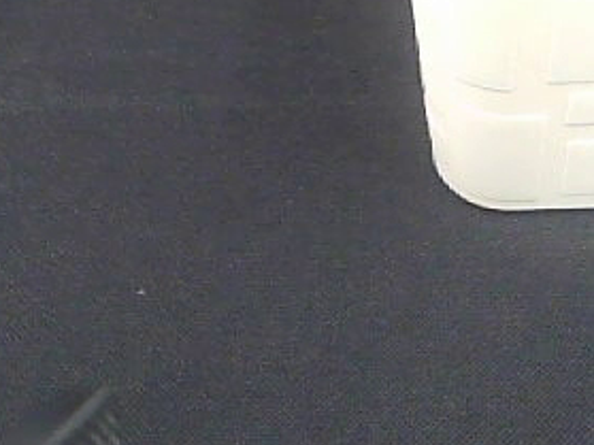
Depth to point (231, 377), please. 40.3cm
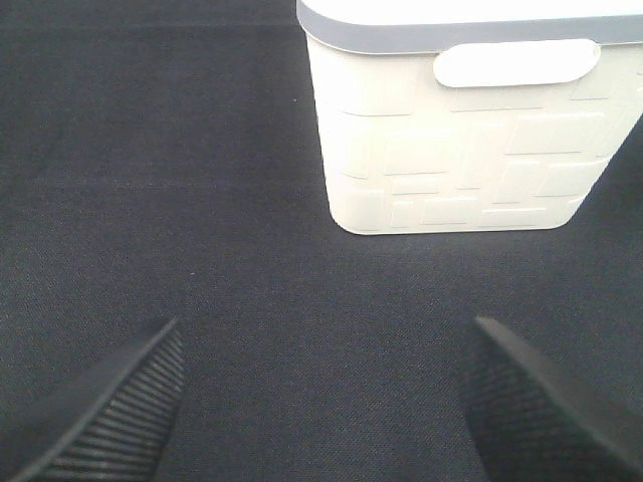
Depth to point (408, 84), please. 32.5cm
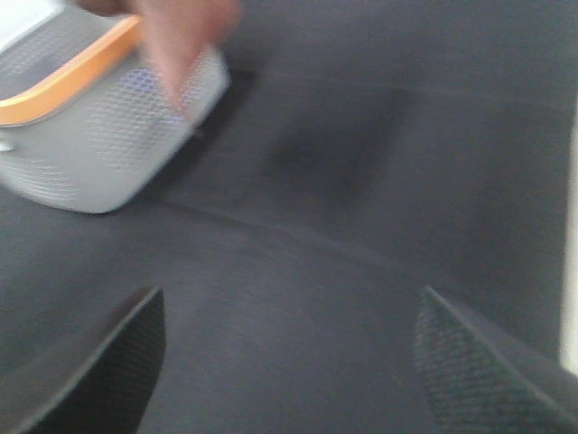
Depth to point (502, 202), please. 48.4cm
